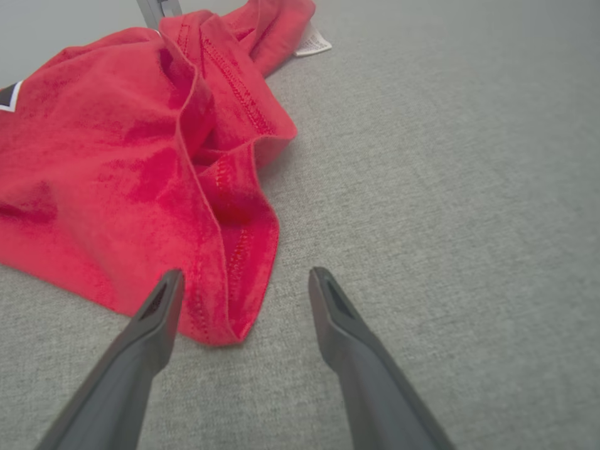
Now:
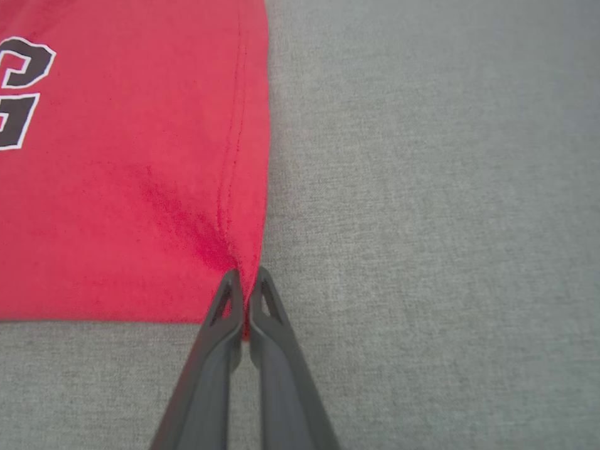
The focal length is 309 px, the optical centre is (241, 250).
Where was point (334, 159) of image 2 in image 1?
[370, 93]
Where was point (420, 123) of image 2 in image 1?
[427, 62]
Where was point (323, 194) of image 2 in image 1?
[371, 113]
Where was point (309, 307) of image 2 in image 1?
[396, 184]
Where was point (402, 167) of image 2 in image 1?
[428, 85]
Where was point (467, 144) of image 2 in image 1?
[471, 64]
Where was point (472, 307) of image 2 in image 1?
[539, 149]
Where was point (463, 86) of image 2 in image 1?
[448, 40]
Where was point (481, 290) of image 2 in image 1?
[539, 137]
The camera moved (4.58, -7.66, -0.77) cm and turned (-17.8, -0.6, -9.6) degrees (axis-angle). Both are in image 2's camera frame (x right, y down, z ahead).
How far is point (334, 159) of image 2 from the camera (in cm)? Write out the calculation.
In image 1: (370, 93)
Lens distortion: small
Without the rotation = (370, 93) rotated by (17.8, 0.6, 9.6) degrees = (445, -23)
Shift in y = -23 - 159 = -182 px
Pixels from centre = -23 - 250 = -273 px
Depth = (focal length × move down - pixels from centre × move ahead) / shift = (309 × (-7.66) - (-273) × (-0.77)) / (-182) = (-2366.94 - 210.21) / (-182) = -2577.15 / (-182) = 14.2 cm
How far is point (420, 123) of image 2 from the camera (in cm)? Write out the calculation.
In image 1: (427, 62)
Lens distortion: small
Without the rotation = (427, 62) rotated by (17.8, 0.6, 9.6) degrees = (531, -58)
Shift in y = -58 - 123 = -181 px
Pixels from centre = -58 - 250 = -308 px
Depth = (focal length × move down - pixels from centre × move ahead) / shift = (309 × (-7.66) - (-308) × (-0.77)) / (-181) = (-2366.94 - 237.16) / (-181) = -2604.1 / (-181) = 14.4 cm
